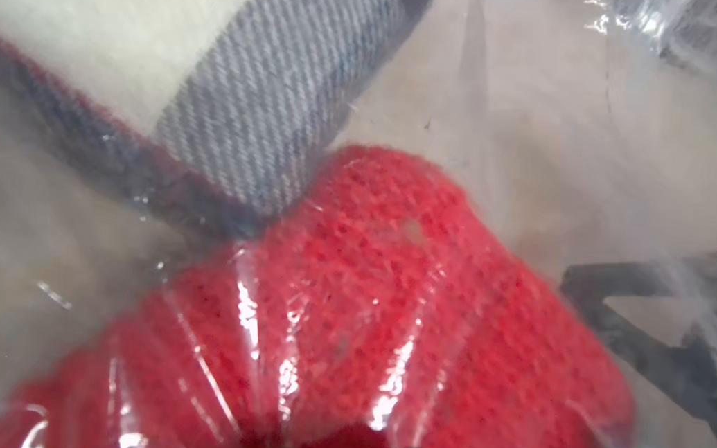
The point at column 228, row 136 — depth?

0.101 m.

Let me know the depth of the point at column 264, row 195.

I'd say 0.107 m.

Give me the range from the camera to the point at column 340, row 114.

About 0.122 m.

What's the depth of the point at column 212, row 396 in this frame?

I'd estimate 0.093 m.

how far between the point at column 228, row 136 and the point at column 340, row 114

Looks like 0.033 m.

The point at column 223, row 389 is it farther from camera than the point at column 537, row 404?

No

